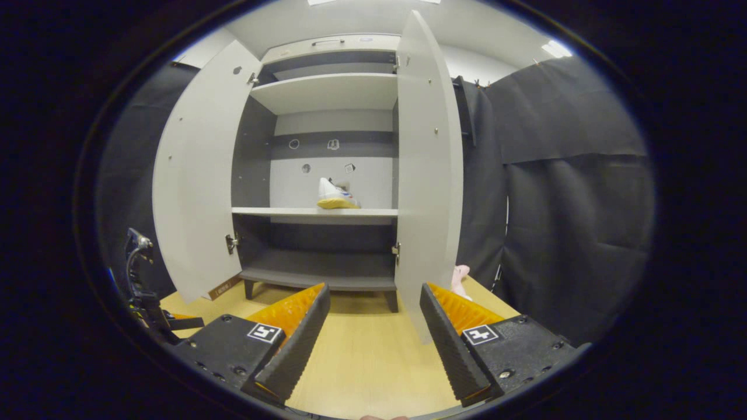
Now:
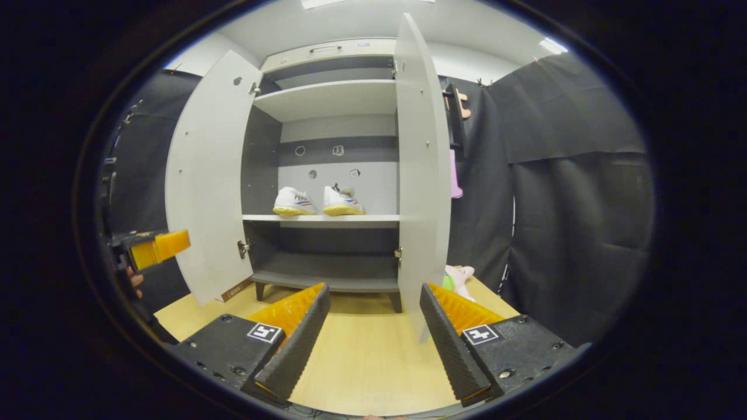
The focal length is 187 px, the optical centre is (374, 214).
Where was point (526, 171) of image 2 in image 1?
[520, 172]
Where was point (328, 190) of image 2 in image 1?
[323, 181]
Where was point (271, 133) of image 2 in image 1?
[265, 125]
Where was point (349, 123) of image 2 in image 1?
[345, 118]
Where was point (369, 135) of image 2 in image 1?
[365, 129]
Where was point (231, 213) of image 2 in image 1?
[220, 205]
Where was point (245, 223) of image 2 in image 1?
[234, 216]
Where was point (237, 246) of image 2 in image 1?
[225, 240]
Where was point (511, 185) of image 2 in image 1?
[505, 185]
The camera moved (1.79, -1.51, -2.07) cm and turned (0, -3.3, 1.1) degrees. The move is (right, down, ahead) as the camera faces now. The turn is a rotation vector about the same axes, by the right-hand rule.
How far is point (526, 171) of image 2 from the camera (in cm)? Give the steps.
Match in image 1: (520, 172)
Lens distortion: too large to triangulate
Depth ≈ 75.2 cm
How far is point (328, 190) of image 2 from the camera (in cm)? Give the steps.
Match in image 1: (323, 181)
Lens distortion: small
Without the rotation = (323, 181) rotated by (0, 3.3, -1.1) degrees = (334, 182)
Parallax in y = 182 − 190 = -8 px, too small to triangulate
Depth ≈ 45.2 cm
